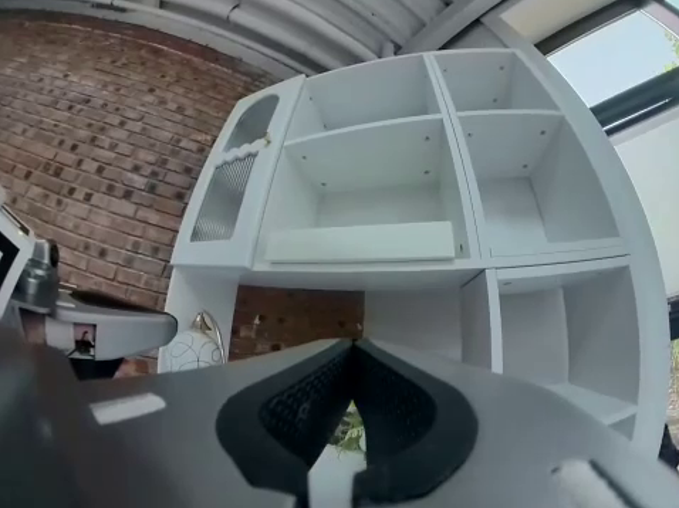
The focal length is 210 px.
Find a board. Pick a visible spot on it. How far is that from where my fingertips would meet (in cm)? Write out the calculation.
Where the fingertips would meet: pixel (341, 334), depth ≈ 10.7 cm
Board: pixel (360, 244), depth ≈ 33.7 cm
Ahead = object depth - fingertip depth = 33.7 - 10.7 = 23.0 cm
Right of the fingertips ≈ 1.6 cm
Down from the fingertips ≈ -3.6 cm
Straight-line distance = sqrt(ahead^2 + right^2 + down^2) = sqrt(23.0^2 + 1.6^2 + (-3.6)^2) = 23.3 cm
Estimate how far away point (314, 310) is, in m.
0.915
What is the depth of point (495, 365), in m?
0.227
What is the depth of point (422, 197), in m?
0.608
